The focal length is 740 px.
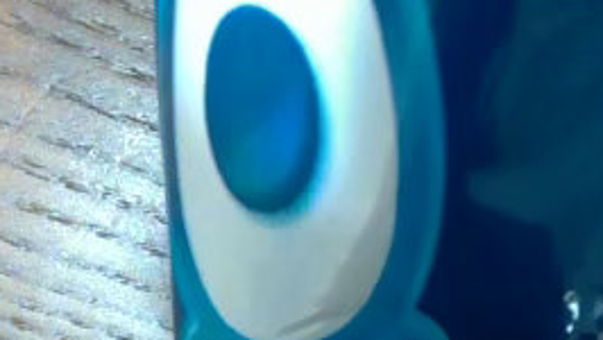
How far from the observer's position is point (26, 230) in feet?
0.305

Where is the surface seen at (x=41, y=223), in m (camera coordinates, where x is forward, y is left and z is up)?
(0.092, 0.030, -0.007)

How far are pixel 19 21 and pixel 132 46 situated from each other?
0.039ft

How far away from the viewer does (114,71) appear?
8.5 cm

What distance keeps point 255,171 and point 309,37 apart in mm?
10

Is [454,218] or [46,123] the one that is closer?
[454,218]

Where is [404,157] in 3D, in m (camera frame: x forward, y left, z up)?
(0.050, -0.007, 0.001)

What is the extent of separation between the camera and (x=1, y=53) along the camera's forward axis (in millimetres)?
86

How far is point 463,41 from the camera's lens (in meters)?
0.049

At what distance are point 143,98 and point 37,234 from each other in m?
0.022

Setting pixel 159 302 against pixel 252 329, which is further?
pixel 159 302

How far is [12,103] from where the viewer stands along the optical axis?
3.45 inches

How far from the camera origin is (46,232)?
0.093m

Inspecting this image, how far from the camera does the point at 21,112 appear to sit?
0.088 metres

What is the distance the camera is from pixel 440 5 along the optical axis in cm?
4.8

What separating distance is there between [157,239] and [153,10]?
0.027 metres

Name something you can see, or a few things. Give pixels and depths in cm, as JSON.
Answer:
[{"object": "blue packet", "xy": [436, 216], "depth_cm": 5.1}]
